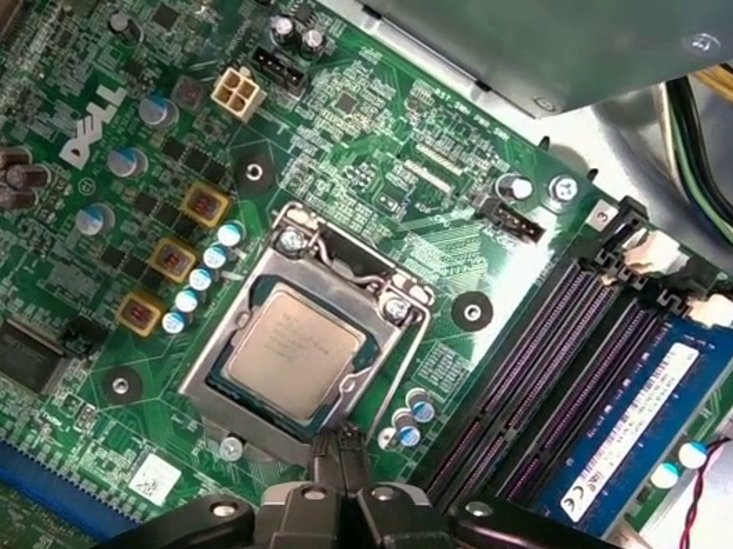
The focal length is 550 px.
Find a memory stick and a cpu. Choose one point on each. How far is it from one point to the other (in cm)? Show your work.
Memory stick: pixel (639, 415), depth: about 14.1 cm
Cpu: pixel (297, 348), depth: about 15.6 cm
Gap across the image: about 9.1 cm
Depth gap = 15.6 - 14.1 = 1.5 cm
Total distance = sqrt(gap across the image^2 + depth gap^2) = sqrt(9.1^2 + 1.5^2) = 9.2 cm
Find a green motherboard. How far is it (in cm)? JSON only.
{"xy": [75, 250], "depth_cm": 16.0}
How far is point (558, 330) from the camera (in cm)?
15.5
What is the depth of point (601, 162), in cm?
16.5
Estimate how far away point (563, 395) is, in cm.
15.7
